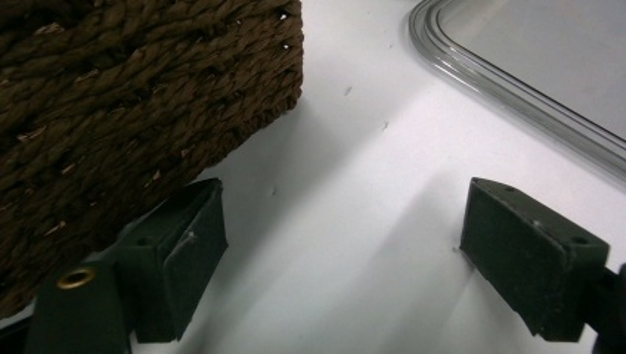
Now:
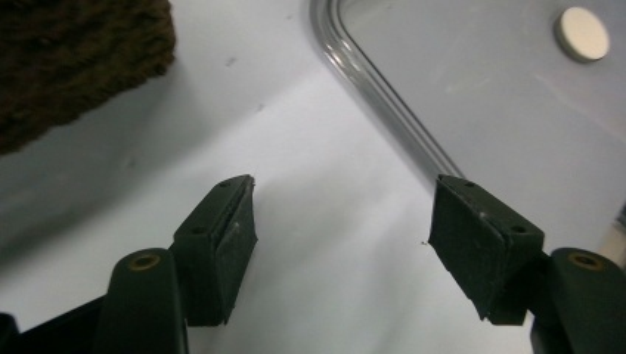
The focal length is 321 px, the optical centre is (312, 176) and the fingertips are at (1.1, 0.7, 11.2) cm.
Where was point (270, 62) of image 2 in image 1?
[384, 84]
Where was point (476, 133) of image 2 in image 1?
out of view
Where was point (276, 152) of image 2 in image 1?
[413, 163]
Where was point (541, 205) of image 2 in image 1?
out of view
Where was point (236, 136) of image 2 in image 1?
[370, 153]
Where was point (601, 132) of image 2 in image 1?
out of view
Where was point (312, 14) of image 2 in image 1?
[412, 34]
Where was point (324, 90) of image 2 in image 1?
[444, 99]
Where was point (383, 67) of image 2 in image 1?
[505, 65]
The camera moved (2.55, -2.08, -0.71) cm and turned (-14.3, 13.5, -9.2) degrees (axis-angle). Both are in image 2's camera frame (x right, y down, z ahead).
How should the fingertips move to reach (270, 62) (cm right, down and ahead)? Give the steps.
In image 1: (384, 84)
Lens distortion: small
Without the rotation = (384, 84) rotated by (14.3, -13.5, 9.2) degrees = (332, 1)
Parallax in x = 332 − 270 = 62 px
Pixels from centre = 332 − 312 = 20 px
Depth = (focal length × move right − pixels from centre × move ahead) / parallax = (321 × 2.55 − 20 × (-0.71)) / 62 = (818.55 − (-14.2)) / 62 = 832.75 / 62 = 13.4 cm
Right of the camera = (x − centre x) × depth / focal length = (270 − 312) × 13.4 / 321 = -1.8 cm
Down from the camera = (y − centre y) × depth / focal length = (62 − 176) × 13.4 / 321 = -4.8 cm
From the fingertips = (right, down, depth) − fingertips = (-1.8, -4.8, 13.4) − (1.1, 0.7, 11.2) = (-2.9, -5.5, 2.2) cm
If I closed now, would that point be between the fingertips? no
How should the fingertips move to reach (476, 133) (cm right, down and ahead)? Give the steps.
In image 1: out of view, so can't triangulate
Depth by eye ≈ 15.3 cm
Right of the camera = (x − centre x) × depth / focal length = (476 − 312) × 15.3 / 321 = 7.8 cm
Down from the camera = (y − centre y) × depth / focal length = (133 − 176) × 15.3 / 321 = -2.0 cm
From the fingertips = (right, down, depth) − fingertips = (7.8, -2.0, 15.3) − (1.1, 0.7, 11.2) = (6.7, -2.7, 4.1) cm
If I closed now, would that point be between the fingertips? no
